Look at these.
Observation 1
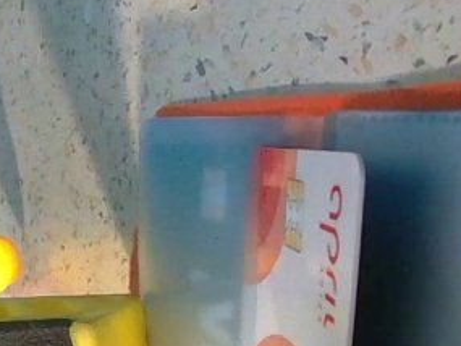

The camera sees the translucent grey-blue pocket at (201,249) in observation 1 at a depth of 133 millimeters.
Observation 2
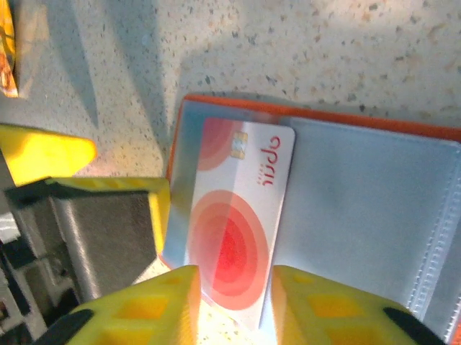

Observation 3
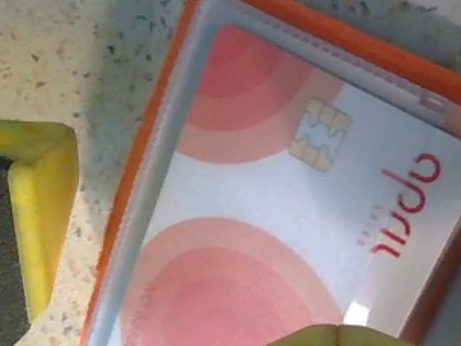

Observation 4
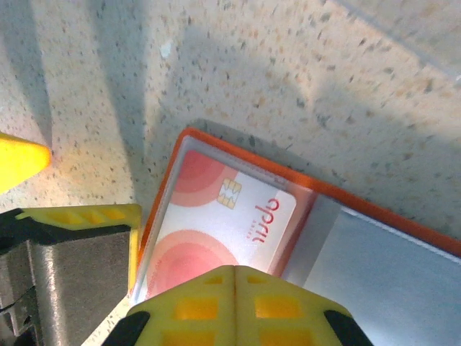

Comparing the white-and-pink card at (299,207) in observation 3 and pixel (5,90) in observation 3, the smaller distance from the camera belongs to the white-and-pink card at (299,207) in observation 3.
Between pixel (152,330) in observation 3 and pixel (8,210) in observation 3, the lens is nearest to pixel (8,210) in observation 3.
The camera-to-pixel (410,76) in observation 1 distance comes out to 104 millimeters.
